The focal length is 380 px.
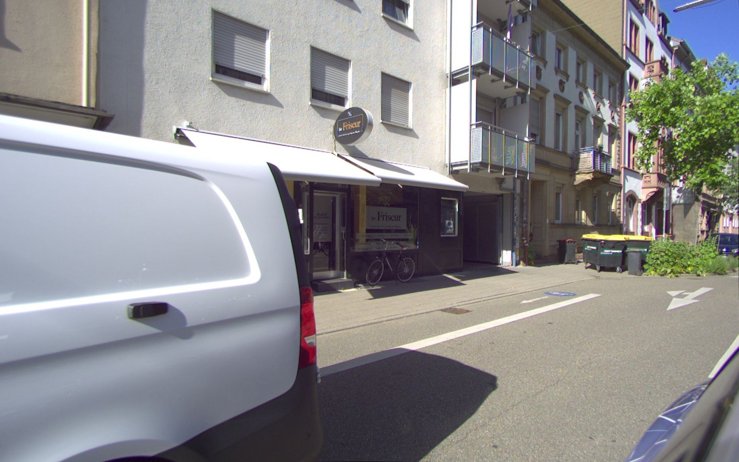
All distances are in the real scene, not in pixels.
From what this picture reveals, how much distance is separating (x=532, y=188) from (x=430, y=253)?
8.09 metres

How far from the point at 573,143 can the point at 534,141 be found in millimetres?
4004

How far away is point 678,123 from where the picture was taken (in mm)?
14631

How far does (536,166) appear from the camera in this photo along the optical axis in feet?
42.9

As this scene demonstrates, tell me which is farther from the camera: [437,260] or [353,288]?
[437,260]

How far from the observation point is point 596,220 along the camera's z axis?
2021 cm

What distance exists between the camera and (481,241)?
15797 mm

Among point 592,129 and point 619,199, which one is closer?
point 592,129

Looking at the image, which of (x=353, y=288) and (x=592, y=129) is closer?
(x=353, y=288)

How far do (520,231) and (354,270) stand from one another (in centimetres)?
846

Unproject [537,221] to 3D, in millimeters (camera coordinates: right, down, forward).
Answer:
(7663, -233, 16965)

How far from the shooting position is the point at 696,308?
24.1 feet

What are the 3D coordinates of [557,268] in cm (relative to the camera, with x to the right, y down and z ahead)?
(727, 150, 1437)

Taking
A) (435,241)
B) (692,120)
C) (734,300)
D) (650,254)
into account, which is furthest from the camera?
(692,120)

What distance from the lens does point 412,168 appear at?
10208 millimetres

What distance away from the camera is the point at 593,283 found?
11115 mm

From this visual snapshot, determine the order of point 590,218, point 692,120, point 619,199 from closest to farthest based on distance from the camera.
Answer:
point 692,120, point 590,218, point 619,199

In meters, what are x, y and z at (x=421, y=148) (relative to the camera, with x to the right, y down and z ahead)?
(1.68, -2.22, 11.33)

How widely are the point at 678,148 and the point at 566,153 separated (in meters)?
4.21

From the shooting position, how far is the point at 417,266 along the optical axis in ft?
34.7

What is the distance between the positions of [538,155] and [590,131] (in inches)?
232

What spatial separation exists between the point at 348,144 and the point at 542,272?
815cm

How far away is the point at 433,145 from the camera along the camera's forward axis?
38.5 feet
